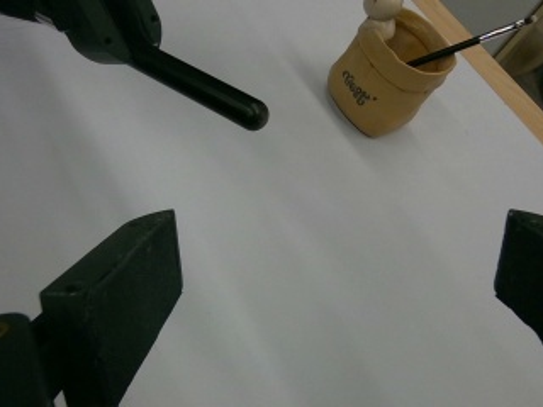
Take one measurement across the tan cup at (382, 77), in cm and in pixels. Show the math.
Physical size ≈ 9.9 cm
Opposite edges: (348, 118), (428, 23)
Apparent size = √((428 - 348)² + (118 - 23)²) = 124 px
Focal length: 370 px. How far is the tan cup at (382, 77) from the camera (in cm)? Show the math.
Distance from the camera = focal length · physical size / apparent size = 370 · 9.9 / 124 = 29.5 cm
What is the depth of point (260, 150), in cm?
28.1
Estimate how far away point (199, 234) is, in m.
0.234
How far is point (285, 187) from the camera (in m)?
0.272
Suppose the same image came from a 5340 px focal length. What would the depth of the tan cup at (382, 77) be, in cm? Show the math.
Distance from the camera = focal length · physical size / apparent size = 5340 · 9.9 / 124 = 426.3 cm
